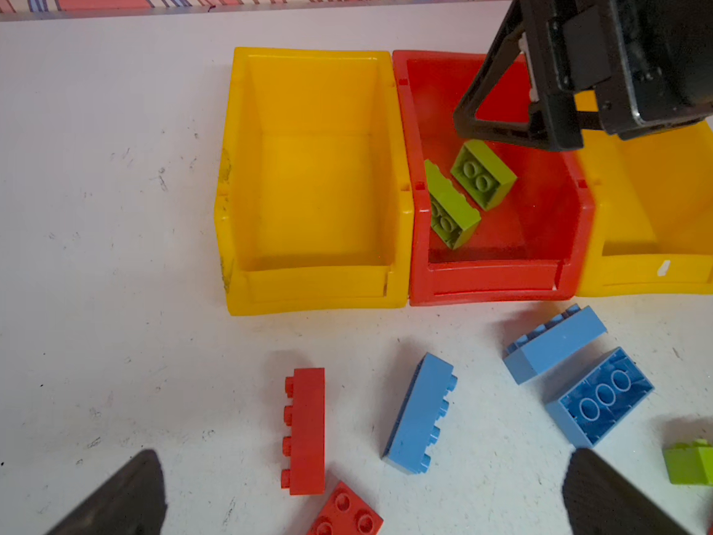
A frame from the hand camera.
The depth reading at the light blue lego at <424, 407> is 252 millimetres.
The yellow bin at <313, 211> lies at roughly 341 millimetres from the camera.
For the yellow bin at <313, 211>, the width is 120 millimetres.
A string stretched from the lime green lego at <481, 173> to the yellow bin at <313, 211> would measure 140 millimetres.
